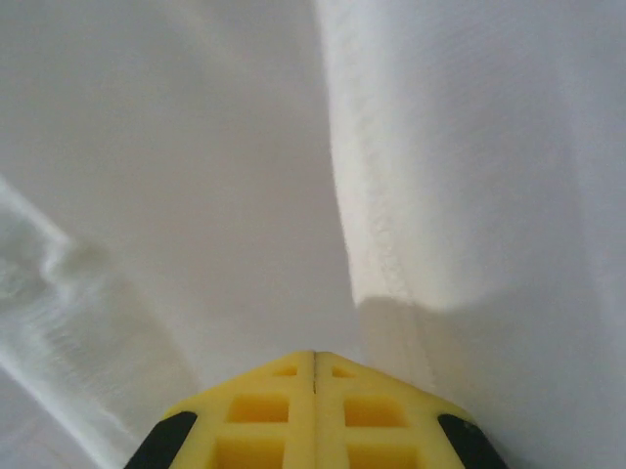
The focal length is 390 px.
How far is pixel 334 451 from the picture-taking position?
0.055 metres

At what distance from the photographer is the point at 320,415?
6.3 cm

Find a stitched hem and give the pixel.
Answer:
[377,234]

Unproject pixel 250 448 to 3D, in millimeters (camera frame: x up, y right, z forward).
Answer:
(-33, -9, 59)

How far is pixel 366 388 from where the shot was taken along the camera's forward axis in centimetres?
7.3

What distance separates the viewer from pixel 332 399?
0.069 metres

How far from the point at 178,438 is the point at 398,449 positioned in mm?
33

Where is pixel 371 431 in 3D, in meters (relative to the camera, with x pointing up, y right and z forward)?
(-0.031, 0.009, 0.060)

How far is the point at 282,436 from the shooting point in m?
0.059

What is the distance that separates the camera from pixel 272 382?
0.075m

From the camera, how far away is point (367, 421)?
0.071 m

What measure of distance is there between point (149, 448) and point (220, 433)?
0.010m

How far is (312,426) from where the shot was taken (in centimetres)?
6.0
